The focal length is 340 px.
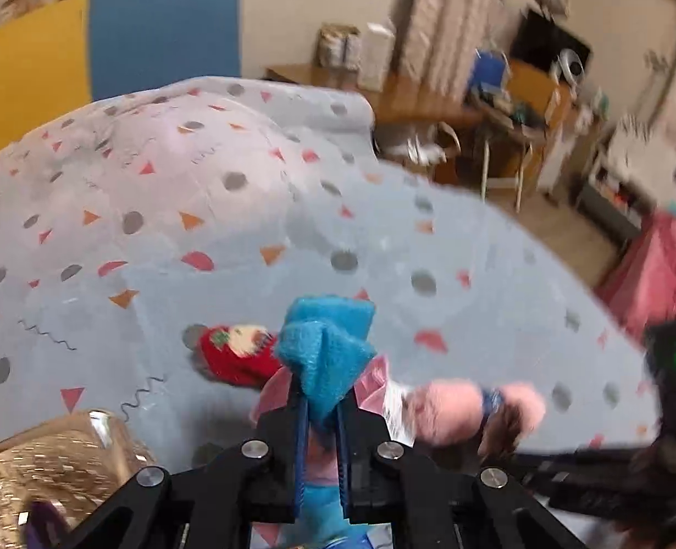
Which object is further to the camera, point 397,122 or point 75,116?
point 397,122

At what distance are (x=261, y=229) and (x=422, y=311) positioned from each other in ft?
0.670

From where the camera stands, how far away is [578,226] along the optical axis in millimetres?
1855

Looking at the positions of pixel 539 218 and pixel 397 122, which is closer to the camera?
pixel 397 122

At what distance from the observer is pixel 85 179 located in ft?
1.341

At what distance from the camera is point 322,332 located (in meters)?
0.096

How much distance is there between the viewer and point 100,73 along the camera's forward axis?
0.517 m

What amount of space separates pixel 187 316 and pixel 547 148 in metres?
2.051

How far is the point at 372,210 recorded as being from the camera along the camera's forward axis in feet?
1.541

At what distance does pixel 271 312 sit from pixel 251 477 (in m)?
0.266

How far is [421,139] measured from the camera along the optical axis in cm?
94.6

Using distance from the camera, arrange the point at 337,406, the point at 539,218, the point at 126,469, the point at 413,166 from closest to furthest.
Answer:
the point at 337,406 < the point at 126,469 < the point at 413,166 < the point at 539,218

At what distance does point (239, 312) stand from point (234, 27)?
0.756 m

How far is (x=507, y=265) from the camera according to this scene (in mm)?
448

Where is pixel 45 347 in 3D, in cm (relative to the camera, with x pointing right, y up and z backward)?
(-28.8, -6.7, -23.5)

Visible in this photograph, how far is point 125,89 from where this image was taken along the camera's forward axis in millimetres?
573

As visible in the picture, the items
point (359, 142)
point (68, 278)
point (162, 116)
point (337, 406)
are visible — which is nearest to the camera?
point (337, 406)

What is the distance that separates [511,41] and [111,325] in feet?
7.516

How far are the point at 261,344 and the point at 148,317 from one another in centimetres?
13.2

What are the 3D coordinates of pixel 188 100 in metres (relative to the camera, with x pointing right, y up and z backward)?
(-0.276, 0.336, -0.534)

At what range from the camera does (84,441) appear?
0.119 meters

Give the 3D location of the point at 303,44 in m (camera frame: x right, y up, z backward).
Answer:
(-0.113, 0.853, -1.036)

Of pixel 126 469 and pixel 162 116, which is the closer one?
pixel 126 469
